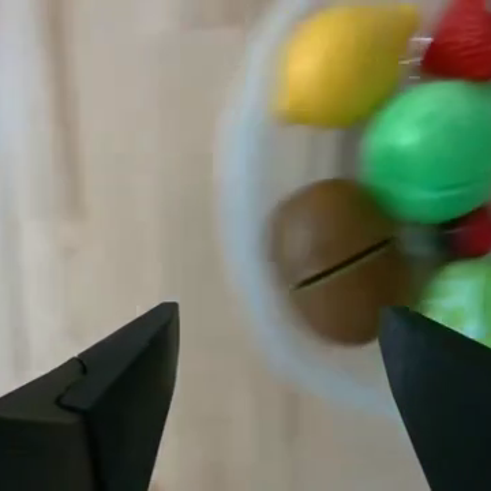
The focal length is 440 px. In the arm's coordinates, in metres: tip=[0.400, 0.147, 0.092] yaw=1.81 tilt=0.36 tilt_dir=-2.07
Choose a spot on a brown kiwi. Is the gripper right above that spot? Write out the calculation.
Brown kiwi: pixel (337, 259)
Going straight down, the gripper lands at: (319, 283)
Offset right in the image ≈ 0.006 m
Offset up in the image ≈ 0.009 m
Image right, in the arm's axes = (cos(yaw), sin(yaw)) = (cos(1.81), sin(1.81)) = (-0.237, 0.972)
Image up, in the arm's axes = (-sin(yaw), cos(yaw)) = (-0.972, -0.237)
Move = offset right · image right + offset up · image up = 0.006 · (-0.237, 0.972) + 0.009 · (-0.972, -0.237) = (-0.010, 0.004) m
Target = tip + move = (0.400, 0.147) + (-0.010, 0.004) = (0.390, 0.151) m
Length of the move = √((-0.010)² + 0.004²) = 0.011 m
Lined up (within 0.02 m)? 0.011 < 0.02, so yes
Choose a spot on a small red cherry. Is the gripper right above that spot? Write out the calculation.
Small red cherry: pixel (473, 231)
Going straight down, the gripper lands at: (319, 283)
Offset right in the image ≈ 0.055 m
Offset up in the image ≈ 0.019 m
Image right, in the arm's axes = (cos(yaw), sin(yaw)) = (cos(1.81), sin(1.81)) = (-0.237, 0.972)
Image up, in the arm's axes = (-sin(yaw), cos(yaw)) = (-0.972, -0.237)
Move = offset right · image right + offset up · image up = 0.055 · (-0.237, 0.972) + 0.019 · (-0.972, -0.237) = (-0.032, 0.049) m
Target = tip + move = (0.400, 0.147) + (-0.032, 0.049) = (0.368, 0.196) m
Length of the move = √((-0.032)² + 0.049²) = 0.059 m
Lined up (within 0.02 m)? 0.059 ≥ 0.02, so no
